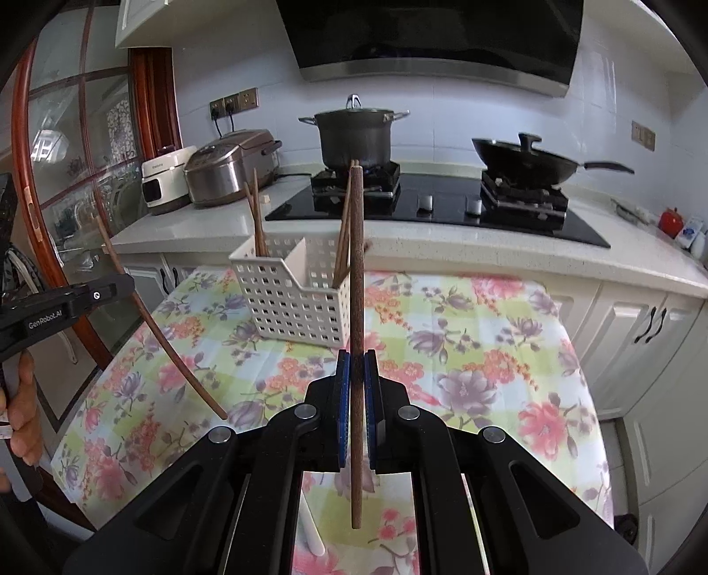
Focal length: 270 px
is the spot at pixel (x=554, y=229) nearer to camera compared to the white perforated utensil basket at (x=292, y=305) no
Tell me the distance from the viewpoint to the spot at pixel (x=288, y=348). roughly 39.5 cm
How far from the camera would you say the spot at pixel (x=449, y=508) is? roughly 4.3 cm
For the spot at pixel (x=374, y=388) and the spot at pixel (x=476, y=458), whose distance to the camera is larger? the spot at pixel (x=374, y=388)
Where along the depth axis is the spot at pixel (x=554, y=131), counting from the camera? roughly 67.5 cm
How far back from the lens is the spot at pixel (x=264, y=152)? roughly 77.4 cm
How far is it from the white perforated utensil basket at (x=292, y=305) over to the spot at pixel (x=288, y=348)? roughly 8.0 cm
